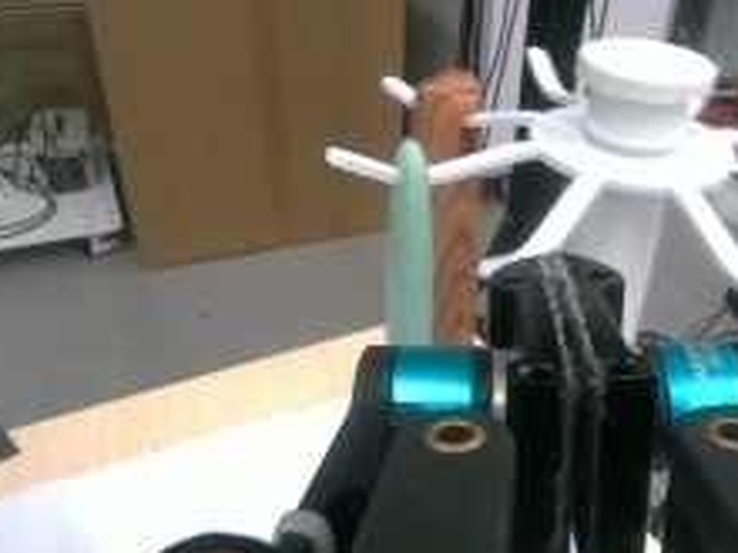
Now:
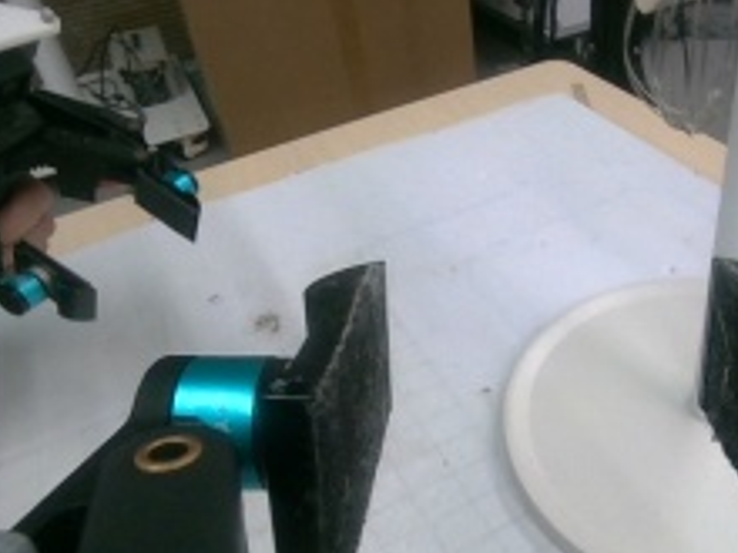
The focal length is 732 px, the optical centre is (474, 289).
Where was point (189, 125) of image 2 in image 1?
[101, 222]
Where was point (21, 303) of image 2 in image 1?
moved
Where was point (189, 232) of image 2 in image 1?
out of view
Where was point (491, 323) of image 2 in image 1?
out of view
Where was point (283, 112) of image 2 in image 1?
[200, 222]
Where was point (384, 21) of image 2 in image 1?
[315, 147]
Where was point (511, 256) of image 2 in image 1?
out of view
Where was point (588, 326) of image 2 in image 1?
out of view
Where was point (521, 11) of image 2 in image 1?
hidden
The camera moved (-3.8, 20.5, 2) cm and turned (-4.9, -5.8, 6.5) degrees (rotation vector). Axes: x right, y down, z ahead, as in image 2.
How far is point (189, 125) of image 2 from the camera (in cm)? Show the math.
Same point in image 1: (101, 222)
Lens distortion: small
Without the rotation = (101, 222) rotated by (4.9, 5.8, -6.5) degrees = (179, 200)
Shift in y = 200 - 125 = 75 px
Pixels from centre = 200 - 289 = -89 px
Depth = (focal length * move down - pixels from centre * move ahead) / shift = (732 * 20.5 - (-89) * 2) / 75 = (15006 - (-178)) / 75 = 15184 / 75 = 202.5 cm
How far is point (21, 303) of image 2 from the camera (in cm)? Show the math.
Same point in image 1: it moved, so can't triangulate
Depth by eye: about 30.5 cm
